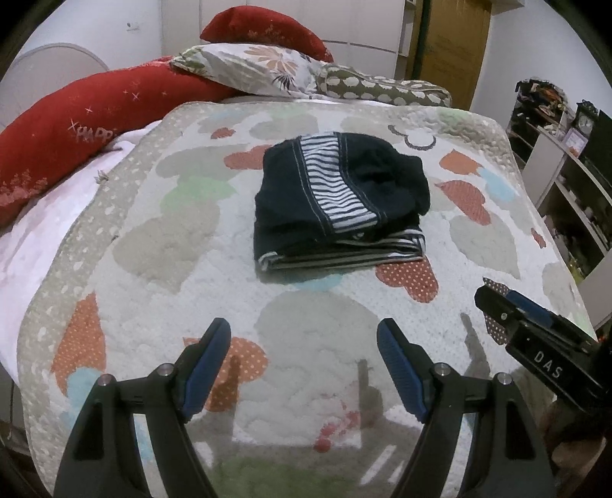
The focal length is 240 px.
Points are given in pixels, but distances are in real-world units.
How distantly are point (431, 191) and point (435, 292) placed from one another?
15.3cm

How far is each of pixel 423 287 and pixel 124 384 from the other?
0.214 metres

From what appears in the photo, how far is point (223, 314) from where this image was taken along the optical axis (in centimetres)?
16.5

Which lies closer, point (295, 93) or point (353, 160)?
point (353, 160)

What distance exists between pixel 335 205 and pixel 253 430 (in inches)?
6.57

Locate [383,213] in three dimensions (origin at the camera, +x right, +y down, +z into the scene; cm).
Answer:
(5.8, -3.3, 16.4)

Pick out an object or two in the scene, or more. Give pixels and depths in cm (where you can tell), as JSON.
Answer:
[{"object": "floral pillow", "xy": [260, 67], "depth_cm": 46.0}, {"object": "wooden door", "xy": [450, 49]}, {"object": "heart-patterned quilt", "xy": [161, 268], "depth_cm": 18.6}, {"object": "green spotted cushion", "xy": [382, 89], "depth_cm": 51.5}]

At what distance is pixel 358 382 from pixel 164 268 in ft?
0.604

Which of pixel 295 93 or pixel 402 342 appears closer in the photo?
pixel 402 342

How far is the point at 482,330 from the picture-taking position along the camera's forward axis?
156mm

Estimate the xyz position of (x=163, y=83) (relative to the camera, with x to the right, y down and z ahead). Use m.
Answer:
(-0.359, -0.445, 0.396)

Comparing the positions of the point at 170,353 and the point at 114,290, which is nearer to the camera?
the point at 170,353

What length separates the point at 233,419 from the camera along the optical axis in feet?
0.388

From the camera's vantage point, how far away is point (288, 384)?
0.136 m

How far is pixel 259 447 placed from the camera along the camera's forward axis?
108 millimetres

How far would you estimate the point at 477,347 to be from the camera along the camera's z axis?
0.147 m

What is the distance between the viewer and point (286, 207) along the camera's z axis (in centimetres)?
17.0

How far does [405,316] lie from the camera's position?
168 millimetres
